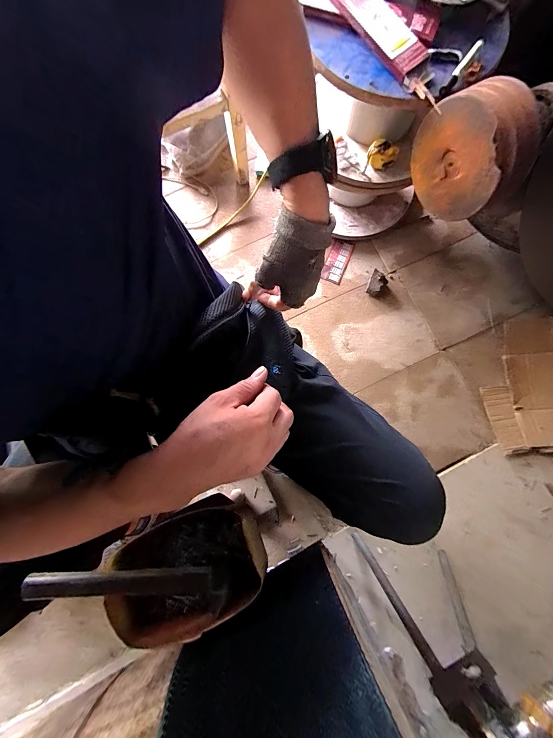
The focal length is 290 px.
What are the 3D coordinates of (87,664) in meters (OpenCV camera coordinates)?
(-0.488, 0.763, 0.747)

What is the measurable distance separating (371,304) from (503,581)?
82.1 centimetres

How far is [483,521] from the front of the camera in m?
0.791

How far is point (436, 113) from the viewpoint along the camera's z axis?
21.55 inches

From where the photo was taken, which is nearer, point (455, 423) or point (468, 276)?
point (455, 423)

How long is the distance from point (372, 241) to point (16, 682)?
1.585 metres

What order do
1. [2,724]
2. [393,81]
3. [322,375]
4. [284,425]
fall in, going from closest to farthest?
[284,425] → [322,375] → [393,81] → [2,724]

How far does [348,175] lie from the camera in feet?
2.447

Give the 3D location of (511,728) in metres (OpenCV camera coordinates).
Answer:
(0.300, 0.459, 0.370)

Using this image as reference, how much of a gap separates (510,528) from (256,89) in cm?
108.0

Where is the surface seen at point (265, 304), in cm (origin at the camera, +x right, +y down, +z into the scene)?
(-1.7, -9.5, 43.0)

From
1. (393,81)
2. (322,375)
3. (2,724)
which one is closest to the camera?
(322,375)

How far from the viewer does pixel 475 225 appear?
0.898m

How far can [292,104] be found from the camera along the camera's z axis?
26.8 cm

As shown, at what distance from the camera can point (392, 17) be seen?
1.799 ft

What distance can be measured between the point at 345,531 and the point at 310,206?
2.610ft

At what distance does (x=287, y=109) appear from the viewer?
0.269 metres

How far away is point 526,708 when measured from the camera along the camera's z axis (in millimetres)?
377

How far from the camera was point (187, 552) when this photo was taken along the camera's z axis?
0.396 m

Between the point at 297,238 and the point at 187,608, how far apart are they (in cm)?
49.2

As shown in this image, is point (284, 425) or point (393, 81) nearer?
point (284, 425)

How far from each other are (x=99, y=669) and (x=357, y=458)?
0.949m
